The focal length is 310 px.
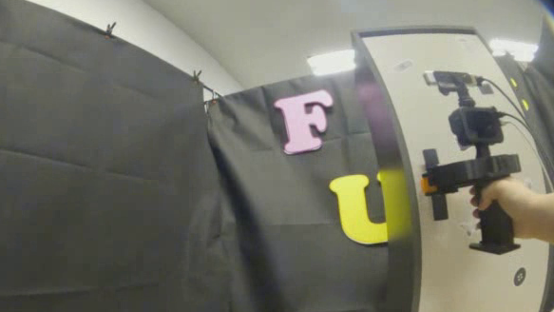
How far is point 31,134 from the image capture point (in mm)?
612

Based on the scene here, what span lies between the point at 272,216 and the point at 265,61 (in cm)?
265.5

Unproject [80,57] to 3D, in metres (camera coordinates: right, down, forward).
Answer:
(-0.650, -0.440, 0.877)

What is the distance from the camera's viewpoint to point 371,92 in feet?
2.50

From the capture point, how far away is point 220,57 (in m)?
3.28

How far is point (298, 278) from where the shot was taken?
3.806ft

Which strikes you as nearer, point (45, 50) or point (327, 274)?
point (45, 50)

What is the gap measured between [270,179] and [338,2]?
2307 mm

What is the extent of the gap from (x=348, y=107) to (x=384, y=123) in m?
0.84

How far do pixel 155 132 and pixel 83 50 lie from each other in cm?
47.2

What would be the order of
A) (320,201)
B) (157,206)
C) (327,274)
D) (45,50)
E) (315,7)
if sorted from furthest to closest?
(315,7), (320,201), (327,274), (157,206), (45,50)

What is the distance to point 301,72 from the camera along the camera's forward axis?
375.0 centimetres

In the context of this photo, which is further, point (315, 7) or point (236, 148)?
point (315, 7)

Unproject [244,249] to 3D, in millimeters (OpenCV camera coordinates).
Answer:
(-126, 456, 1257)

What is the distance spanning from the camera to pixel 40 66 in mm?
699

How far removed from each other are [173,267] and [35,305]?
21.39 inches

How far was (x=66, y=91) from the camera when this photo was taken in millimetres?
774

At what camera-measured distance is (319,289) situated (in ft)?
3.68

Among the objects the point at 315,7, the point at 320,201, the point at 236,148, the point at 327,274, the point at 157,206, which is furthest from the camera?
the point at 315,7

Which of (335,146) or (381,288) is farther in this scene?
(335,146)

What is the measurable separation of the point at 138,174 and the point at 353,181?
0.89 meters

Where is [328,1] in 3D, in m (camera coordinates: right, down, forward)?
(0.660, -1.676, 2.594)

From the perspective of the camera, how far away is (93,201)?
74.3 cm
